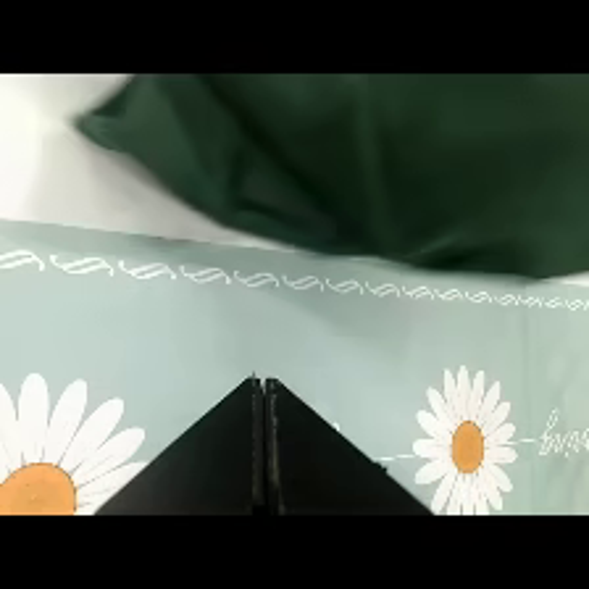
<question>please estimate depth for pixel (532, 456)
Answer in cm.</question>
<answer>About 52.1 cm</answer>
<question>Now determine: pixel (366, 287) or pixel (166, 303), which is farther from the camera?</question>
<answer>Pixel (366, 287)</answer>
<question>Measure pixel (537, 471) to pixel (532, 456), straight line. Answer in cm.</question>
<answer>About 1.5 cm</answer>
